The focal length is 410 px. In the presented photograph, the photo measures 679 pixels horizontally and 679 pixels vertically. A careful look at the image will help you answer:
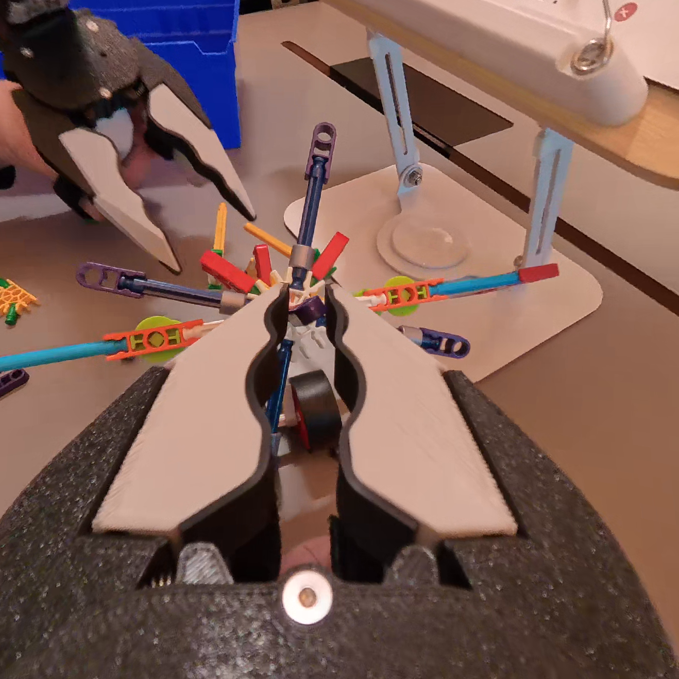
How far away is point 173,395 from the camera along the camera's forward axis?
8.5 cm

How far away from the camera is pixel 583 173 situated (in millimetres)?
422

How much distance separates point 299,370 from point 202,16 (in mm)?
493

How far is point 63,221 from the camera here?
13.87 inches

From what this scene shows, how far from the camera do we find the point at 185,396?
8.5 cm

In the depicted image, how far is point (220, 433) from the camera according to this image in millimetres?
77

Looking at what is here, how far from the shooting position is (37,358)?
6.13 inches

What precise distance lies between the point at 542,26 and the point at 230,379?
161mm

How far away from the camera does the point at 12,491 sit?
0.215 meters

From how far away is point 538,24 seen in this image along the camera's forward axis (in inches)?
5.83

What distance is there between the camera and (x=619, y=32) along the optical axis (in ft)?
0.500

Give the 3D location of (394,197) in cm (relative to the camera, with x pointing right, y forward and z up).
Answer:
(4.8, 38.5, 13.2)

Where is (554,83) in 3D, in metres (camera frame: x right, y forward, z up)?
(0.075, 0.151, 0.091)

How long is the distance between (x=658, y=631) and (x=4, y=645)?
8.1cm

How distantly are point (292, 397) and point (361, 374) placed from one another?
0.161 meters

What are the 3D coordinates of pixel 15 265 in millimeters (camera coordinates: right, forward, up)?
(-265, 317, 60)

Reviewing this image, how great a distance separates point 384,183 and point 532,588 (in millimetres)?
384
